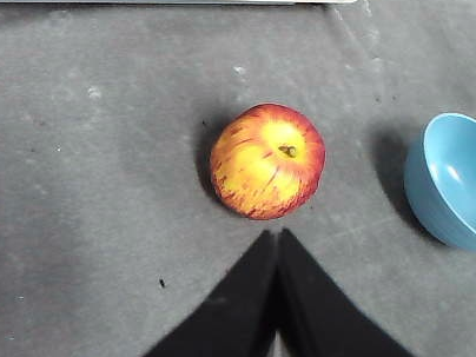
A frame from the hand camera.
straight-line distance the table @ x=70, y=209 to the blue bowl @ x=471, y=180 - 0.346 metres
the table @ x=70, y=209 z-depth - 0.316 metres
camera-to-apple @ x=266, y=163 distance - 0.331 metres
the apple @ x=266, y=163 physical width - 0.079 metres
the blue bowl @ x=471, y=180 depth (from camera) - 0.489 metres
